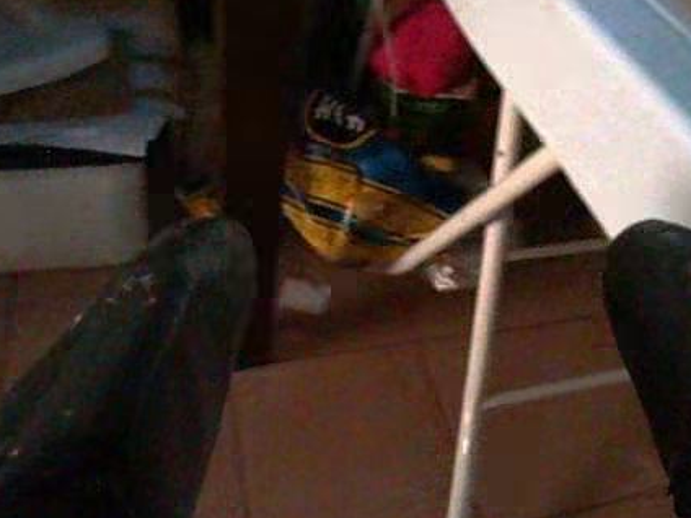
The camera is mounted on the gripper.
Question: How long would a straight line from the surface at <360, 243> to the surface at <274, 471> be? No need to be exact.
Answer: I get 0.30 metres.

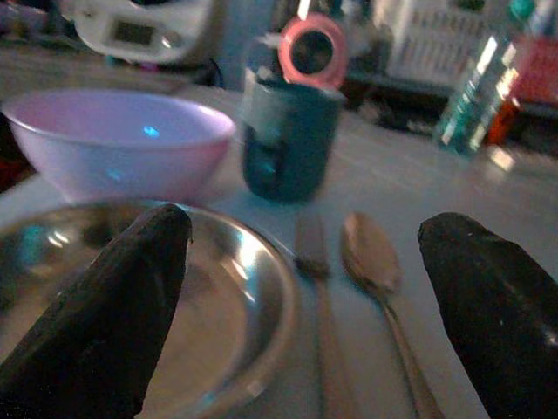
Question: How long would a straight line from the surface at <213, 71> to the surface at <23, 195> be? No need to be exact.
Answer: I get 0.68 metres.

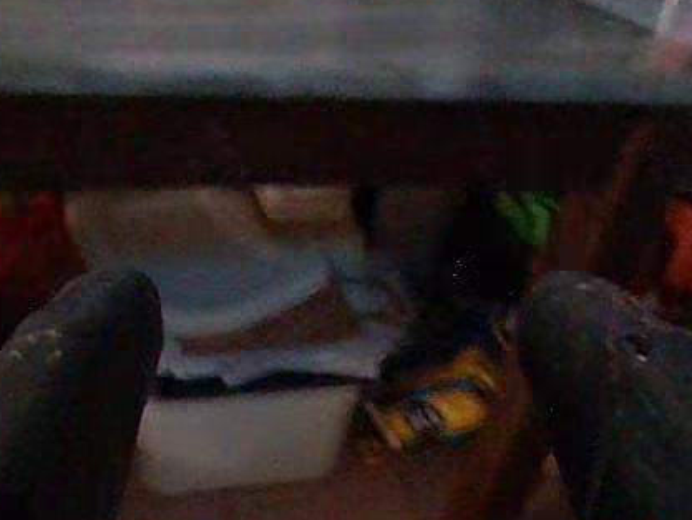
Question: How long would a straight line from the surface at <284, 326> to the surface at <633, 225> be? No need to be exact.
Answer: I get 0.44 metres.

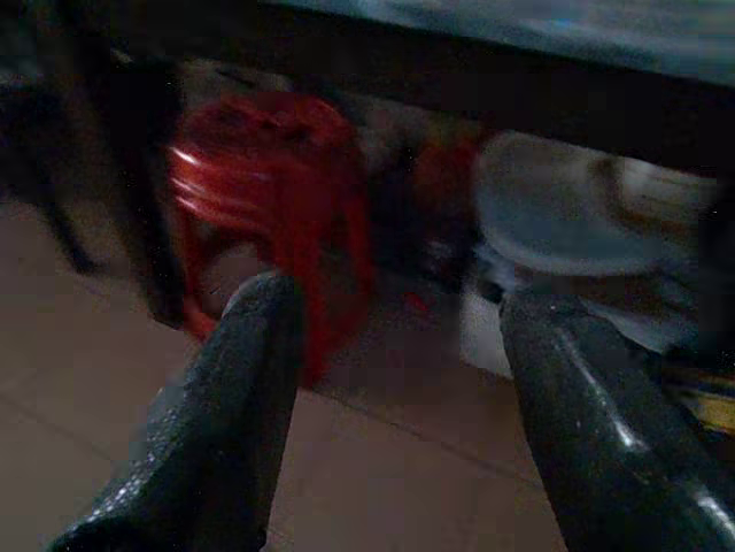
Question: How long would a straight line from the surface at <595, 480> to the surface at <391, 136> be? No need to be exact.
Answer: I get 0.96 metres.

